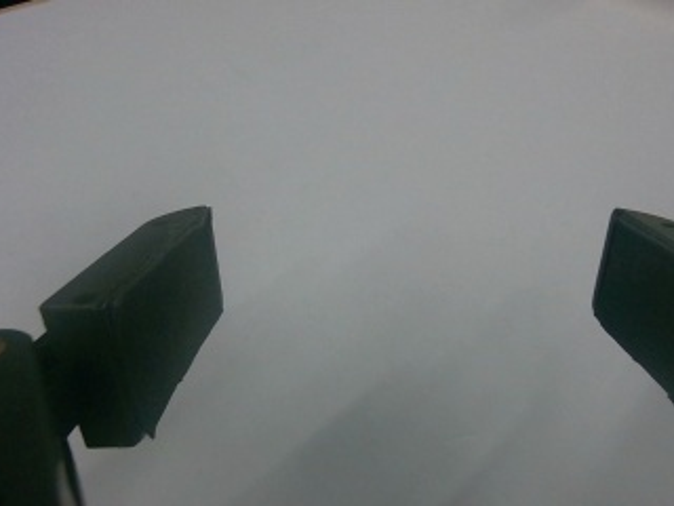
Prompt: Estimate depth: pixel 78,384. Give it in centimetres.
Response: 7.1 centimetres.

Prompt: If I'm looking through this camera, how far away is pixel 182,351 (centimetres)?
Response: 8.6 centimetres.

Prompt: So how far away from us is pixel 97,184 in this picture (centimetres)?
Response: 20.2 centimetres.

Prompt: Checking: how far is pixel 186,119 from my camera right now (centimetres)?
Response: 23.1 centimetres.

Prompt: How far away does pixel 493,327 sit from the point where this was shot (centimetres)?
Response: 13.9 centimetres.

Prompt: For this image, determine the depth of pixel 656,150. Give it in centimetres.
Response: 18.7 centimetres.

